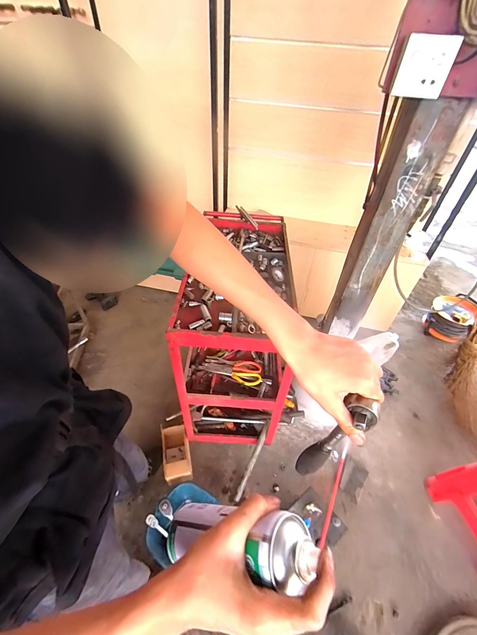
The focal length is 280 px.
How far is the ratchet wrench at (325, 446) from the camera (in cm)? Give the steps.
Opposite edges: (365, 398), (303, 476)
Real size parallel to the image plane: about 13.8 cm
Size in the image = sqrt((365 - 303)^2 + (476 - 398)^2) = 100 px
Distance = focal length * real size / size in the image = 280 * 13.8 / 100 = 38.6 cm
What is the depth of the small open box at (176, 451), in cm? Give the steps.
Opposite edges: (172, 426), (179, 482)
Real size parallel to the image plane: about 24.4 cm
Size in the image = sqrt((179 - 172)^2 + (482 - 426)^2) = 56 px
Distance = focal length * real size / size in the image = 280 * 24.4 / 56 = 122.0 cm
